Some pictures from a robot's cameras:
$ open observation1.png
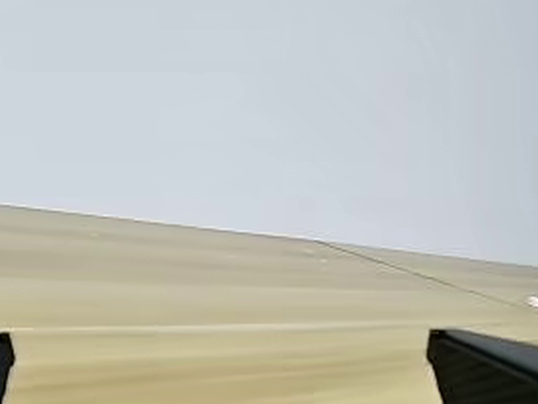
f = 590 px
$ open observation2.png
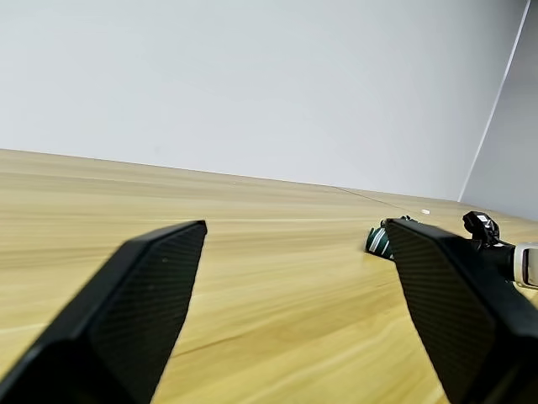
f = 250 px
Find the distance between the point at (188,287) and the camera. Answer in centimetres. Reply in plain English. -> I'd estimate 8.3 cm.
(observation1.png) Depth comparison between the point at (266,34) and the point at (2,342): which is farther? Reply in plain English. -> Probably the point at (266,34).
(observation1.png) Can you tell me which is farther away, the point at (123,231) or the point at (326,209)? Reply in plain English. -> The point at (326,209) is further away.
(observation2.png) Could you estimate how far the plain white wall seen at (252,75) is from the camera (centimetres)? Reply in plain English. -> Maybe 67.3 cm.
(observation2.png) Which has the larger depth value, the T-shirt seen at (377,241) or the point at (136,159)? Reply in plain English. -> That would be the point at (136,159).
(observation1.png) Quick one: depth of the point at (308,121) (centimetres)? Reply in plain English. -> 88.3 cm from the camera.
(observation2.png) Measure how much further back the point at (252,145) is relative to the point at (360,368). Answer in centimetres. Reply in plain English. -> Close to 56.7 cm.
